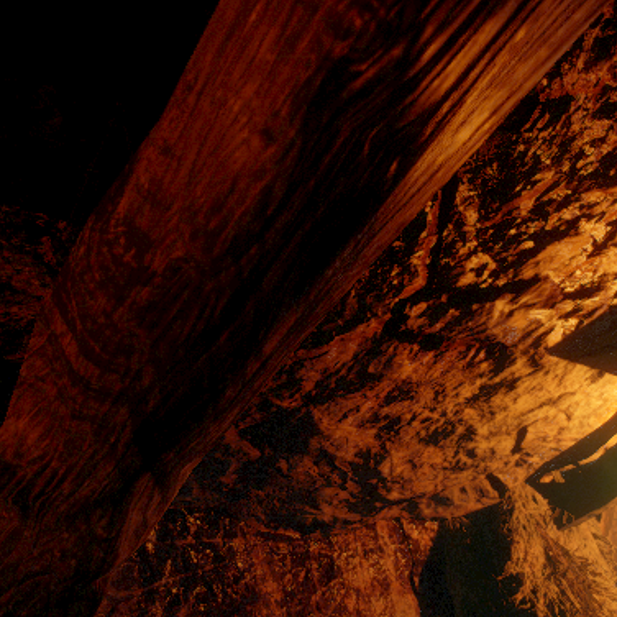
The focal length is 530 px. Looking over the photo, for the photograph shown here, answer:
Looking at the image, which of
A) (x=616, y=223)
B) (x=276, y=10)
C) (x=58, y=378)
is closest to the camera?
(x=276, y=10)

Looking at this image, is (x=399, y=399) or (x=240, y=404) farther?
(x=399, y=399)

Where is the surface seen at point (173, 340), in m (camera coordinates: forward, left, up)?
(0.73, 0.18, -0.04)

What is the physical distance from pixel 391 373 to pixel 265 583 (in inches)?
72.9

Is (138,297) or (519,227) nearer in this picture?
(138,297)

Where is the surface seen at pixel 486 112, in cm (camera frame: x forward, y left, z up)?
(58, -20, 22)

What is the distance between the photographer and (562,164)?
1500 millimetres

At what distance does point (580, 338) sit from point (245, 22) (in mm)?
2484

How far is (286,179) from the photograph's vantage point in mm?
577

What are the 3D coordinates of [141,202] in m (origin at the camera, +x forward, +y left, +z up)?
(0.69, 0.21, 0.13)

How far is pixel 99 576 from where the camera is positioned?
4.01 ft

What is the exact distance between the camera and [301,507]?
3.34 metres

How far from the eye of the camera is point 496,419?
10.4 ft

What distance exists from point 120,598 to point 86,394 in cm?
256

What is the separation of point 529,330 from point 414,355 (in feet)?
1.83

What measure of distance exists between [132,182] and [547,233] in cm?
148

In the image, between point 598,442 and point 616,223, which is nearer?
point 616,223

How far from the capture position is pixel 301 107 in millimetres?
529

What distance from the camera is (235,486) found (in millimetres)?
3099

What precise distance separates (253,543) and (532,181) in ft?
9.27

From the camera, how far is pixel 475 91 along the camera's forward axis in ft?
1.73

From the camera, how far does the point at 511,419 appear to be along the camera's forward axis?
3221mm

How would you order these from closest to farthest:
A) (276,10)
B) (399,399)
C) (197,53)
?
(276,10) → (197,53) → (399,399)
